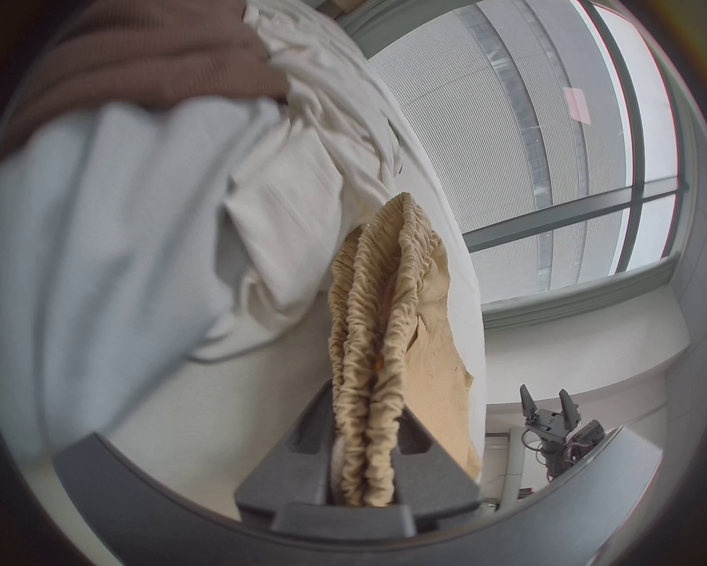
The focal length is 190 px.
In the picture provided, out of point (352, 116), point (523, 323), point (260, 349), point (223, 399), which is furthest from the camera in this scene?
point (523, 323)

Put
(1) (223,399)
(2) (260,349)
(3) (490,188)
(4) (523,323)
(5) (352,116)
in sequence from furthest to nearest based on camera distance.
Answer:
1. (4) (523,323)
2. (3) (490,188)
3. (5) (352,116)
4. (2) (260,349)
5. (1) (223,399)

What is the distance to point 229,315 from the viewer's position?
0.069 m

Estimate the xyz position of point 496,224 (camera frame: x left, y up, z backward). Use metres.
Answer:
(-1.059, 0.435, -1.168)

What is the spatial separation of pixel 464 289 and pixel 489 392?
62.59 inches

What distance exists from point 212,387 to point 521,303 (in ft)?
6.756

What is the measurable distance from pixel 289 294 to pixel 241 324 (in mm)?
25

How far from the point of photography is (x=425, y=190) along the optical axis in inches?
17.37

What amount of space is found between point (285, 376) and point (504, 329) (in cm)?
225.8

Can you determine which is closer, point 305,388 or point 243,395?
point 243,395

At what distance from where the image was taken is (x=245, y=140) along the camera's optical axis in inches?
2.53

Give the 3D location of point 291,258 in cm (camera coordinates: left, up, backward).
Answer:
(2.6, 1.0, -7.9)

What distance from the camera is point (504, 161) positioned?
0.830 m

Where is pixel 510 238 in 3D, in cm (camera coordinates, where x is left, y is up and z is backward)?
(-110.7, 31.2, -107.8)

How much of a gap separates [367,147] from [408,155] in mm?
377

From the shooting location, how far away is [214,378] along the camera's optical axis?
0.217 feet

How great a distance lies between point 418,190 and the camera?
38.3 cm

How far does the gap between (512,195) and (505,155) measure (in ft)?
0.932

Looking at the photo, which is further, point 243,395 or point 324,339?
point 324,339

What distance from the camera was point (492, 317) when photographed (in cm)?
158.1

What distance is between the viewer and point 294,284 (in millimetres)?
82

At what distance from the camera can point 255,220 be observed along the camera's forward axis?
64 mm

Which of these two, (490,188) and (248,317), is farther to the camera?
(490,188)
